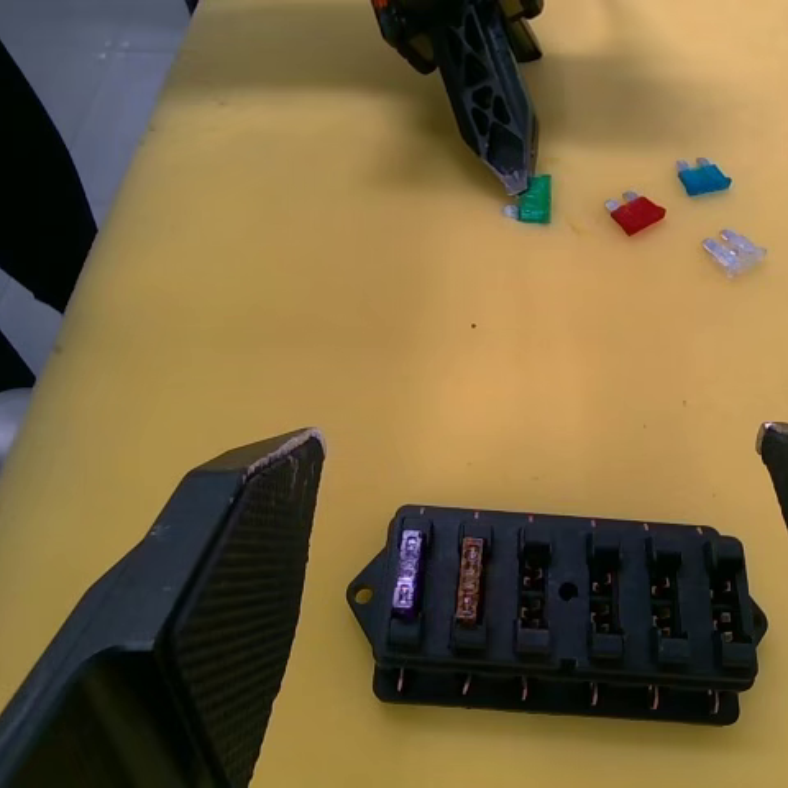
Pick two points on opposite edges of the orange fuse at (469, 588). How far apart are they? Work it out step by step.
Physical size ≈ 2.0 cm
Edges: (466, 624), (474, 538)
Apparent size = √((474 - 466)² + (624 - 538)²) = 86 px
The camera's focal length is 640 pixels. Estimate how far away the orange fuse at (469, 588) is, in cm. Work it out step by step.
Distance from the camera = focal length · physical size / apparent size = 640 · 2.0 / 86 = 14.9 cm
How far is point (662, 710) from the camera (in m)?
0.155
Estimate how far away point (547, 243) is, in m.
0.239
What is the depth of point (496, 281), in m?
0.228
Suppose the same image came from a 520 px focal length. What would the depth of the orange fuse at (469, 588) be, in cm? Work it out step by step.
Distance from the camera = focal length · physical size / apparent size = 520 · 2.0 / 86 = 12.1 cm
